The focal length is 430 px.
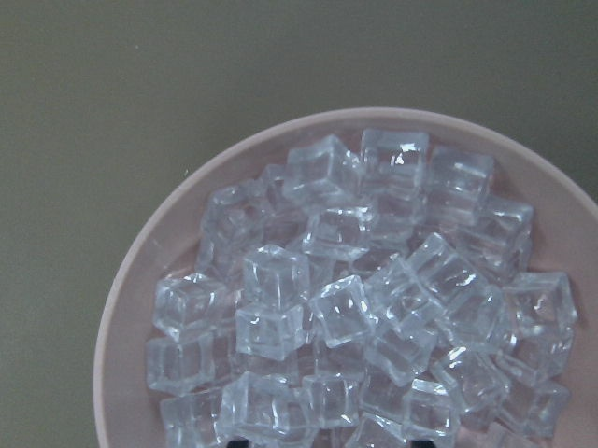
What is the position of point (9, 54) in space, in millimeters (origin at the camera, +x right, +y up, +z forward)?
(-174, 103, 259)

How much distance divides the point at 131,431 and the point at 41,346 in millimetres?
126

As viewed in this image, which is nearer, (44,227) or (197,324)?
(197,324)

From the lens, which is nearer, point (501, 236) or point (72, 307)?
point (501, 236)

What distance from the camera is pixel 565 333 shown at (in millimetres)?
180

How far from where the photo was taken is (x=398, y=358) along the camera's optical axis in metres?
0.193

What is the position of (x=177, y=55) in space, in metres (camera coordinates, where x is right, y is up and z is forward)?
(-0.071, 0.100, 0.253)

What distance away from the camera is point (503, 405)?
0.191 metres

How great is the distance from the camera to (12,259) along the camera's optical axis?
0.850 feet

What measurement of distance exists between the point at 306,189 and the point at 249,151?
1.12 inches

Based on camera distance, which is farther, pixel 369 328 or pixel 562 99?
pixel 562 99

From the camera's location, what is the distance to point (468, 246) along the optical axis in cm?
18.1

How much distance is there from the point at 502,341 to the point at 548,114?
0.440 ft

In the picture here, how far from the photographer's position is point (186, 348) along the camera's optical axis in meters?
0.187

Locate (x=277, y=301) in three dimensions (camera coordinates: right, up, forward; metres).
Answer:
(-0.009, -0.033, 0.191)

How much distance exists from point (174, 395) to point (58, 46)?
0.697 ft

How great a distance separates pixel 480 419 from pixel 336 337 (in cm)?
7.4

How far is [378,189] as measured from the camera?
0.560 ft

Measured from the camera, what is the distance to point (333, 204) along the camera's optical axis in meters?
0.177

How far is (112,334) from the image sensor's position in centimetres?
16.0

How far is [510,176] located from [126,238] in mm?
204
